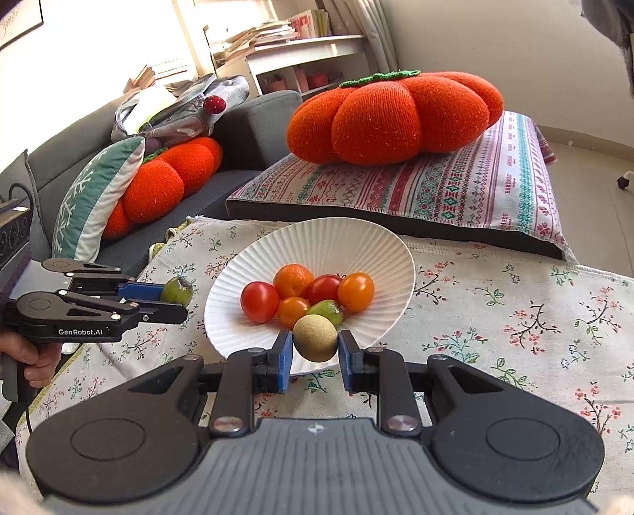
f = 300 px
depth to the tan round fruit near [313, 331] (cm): 14.1
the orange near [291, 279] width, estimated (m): 0.033
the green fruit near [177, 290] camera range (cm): 23.3
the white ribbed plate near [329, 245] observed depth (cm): 34.7
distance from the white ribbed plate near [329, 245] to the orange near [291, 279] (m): 0.076
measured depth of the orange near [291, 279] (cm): 29.4
